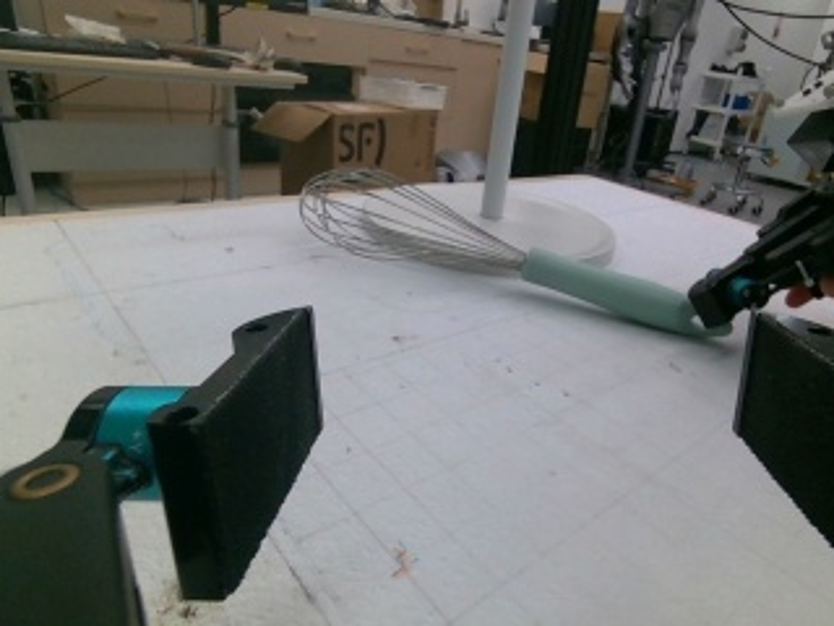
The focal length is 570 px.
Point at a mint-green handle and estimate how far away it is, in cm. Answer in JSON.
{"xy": [642, 301], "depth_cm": 33.5}
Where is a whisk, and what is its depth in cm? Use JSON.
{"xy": [371, 215], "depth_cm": 44.7}
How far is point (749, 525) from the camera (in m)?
0.20
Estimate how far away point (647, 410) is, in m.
0.26
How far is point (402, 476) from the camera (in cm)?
20.1
